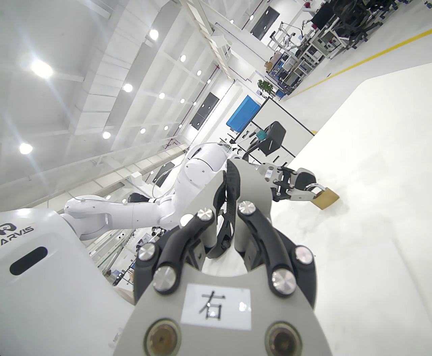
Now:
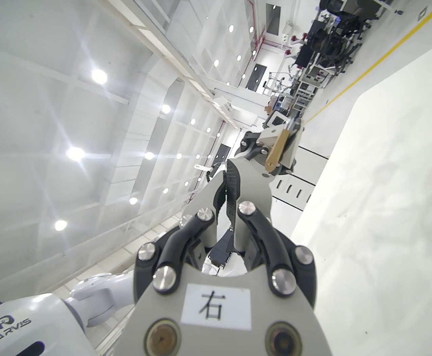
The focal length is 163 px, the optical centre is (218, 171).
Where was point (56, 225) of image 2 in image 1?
[20, 148]
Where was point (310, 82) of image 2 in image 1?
[319, 48]
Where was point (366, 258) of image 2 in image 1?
[324, 213]
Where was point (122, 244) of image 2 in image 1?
[92, 177]
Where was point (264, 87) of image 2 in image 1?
[271, 38]
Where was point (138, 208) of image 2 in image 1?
[111, 143]
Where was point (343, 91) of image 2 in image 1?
[346, 68]
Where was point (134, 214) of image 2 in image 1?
[106, 149]
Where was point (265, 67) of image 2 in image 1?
[278, 14]
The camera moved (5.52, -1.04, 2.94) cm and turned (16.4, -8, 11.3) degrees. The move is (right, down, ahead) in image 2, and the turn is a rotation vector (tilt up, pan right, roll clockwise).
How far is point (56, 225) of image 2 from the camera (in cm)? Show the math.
Same point in image 1: (20, 148)
Lens distortion: too large to triangulate
Depth by eye ≈ 291.5 cm
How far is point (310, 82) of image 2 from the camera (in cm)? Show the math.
Same point in image 1: (319, 48)
Lens distortion: too large to triangulate
Depth by eye ≈ 457.4 cm
